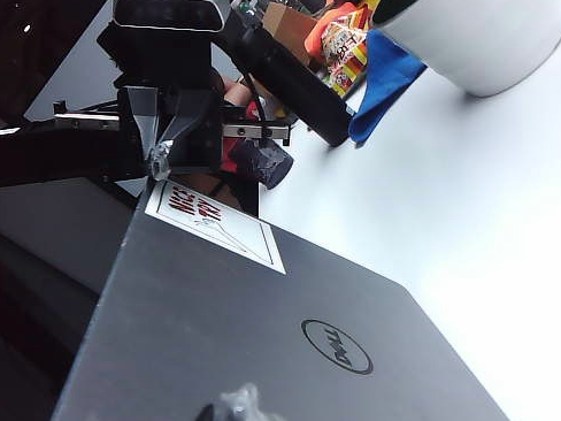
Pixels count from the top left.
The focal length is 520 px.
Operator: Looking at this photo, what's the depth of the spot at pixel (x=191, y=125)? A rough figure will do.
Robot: 345 mm.
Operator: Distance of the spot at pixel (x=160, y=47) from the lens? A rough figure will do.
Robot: 376 mm.
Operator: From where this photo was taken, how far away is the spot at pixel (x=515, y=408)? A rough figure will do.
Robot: 302 mm.
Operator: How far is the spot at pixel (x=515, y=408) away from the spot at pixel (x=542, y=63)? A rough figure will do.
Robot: 346 mm.
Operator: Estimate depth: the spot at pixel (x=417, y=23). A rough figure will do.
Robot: 484 mm.
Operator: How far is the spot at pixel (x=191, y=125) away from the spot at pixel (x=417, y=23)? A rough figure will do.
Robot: 260 mm.
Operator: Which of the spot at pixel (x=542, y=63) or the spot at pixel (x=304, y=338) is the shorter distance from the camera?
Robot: The spot at pixel (x=304, y=338).
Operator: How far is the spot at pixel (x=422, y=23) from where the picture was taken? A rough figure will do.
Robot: 483 mm.
